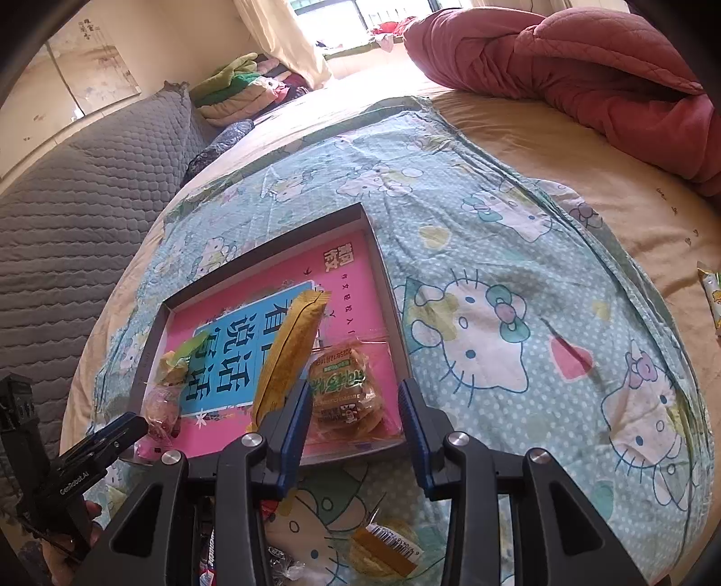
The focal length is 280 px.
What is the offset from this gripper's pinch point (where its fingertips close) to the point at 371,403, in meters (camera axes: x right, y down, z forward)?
(0.006, 0.010, 0.012)

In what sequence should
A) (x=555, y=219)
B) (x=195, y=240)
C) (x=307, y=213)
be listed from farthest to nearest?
(x=195, y=240) → (x=307, y=213) → (x=555, y=219)

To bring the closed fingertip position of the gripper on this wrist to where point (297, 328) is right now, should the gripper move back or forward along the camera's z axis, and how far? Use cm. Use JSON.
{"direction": "forward", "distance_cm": 5.6}

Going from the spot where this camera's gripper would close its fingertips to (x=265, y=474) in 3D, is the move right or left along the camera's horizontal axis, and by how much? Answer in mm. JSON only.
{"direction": "left", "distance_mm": 28}

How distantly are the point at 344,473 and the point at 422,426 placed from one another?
9.5 cm

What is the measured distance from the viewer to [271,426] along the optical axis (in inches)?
3.53

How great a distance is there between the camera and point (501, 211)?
0.760 feet

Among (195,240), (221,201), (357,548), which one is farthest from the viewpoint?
(221,201)

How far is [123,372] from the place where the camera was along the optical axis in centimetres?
30.5

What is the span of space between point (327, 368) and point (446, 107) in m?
0.585

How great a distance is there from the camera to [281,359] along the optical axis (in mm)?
177

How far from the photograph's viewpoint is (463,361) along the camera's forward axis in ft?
0.549

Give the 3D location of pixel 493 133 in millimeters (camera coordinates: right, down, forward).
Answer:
(214, -286, 327)

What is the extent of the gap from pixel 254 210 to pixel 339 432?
405 millimetres

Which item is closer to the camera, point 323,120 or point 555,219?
point 555,219

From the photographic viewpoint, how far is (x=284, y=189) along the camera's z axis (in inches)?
16.72

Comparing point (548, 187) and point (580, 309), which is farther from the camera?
point (548, 187)

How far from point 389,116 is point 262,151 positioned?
379 millimetres

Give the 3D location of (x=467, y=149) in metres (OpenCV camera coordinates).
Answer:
(0.157, -0.237, 0.321)

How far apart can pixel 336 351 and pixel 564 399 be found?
144 mm

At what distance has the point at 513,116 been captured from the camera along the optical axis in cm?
35.1

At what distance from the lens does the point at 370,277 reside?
0.235m

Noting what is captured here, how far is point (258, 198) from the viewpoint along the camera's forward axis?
1.460ft

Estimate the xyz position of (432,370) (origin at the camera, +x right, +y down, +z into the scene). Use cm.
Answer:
(4.8, 3.5, 17.0)

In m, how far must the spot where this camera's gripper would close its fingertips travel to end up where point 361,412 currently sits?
0.018

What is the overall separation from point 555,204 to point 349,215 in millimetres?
213

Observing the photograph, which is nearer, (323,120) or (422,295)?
(422,295)
